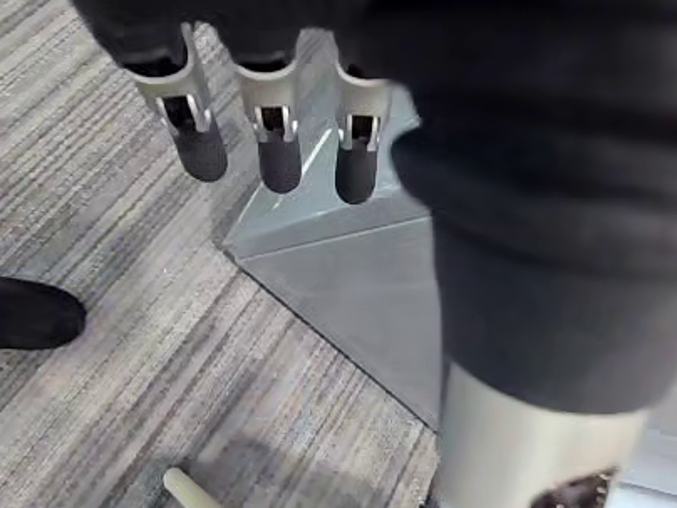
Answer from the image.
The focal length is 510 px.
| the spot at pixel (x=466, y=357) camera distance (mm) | 74 |
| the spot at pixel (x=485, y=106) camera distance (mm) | 54 |
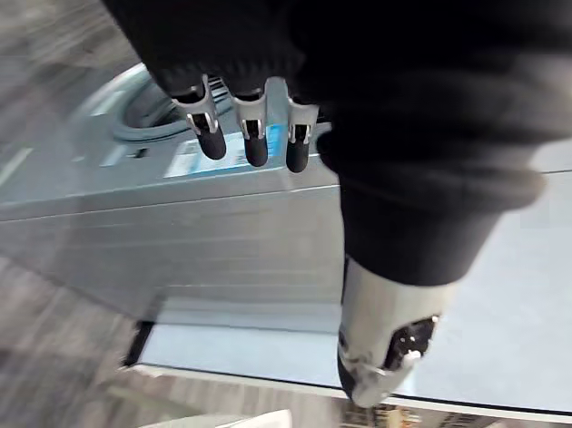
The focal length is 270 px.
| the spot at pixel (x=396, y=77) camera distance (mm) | 48 |
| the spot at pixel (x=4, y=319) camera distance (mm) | 570 |
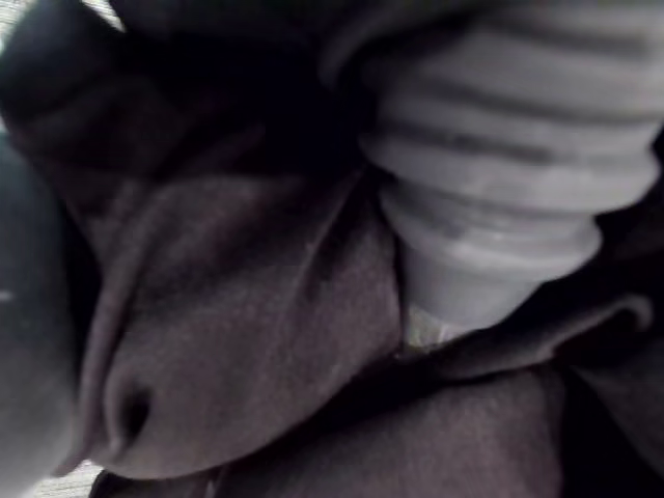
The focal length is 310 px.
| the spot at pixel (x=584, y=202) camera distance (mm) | 60 |
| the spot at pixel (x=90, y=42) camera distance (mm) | 83 |
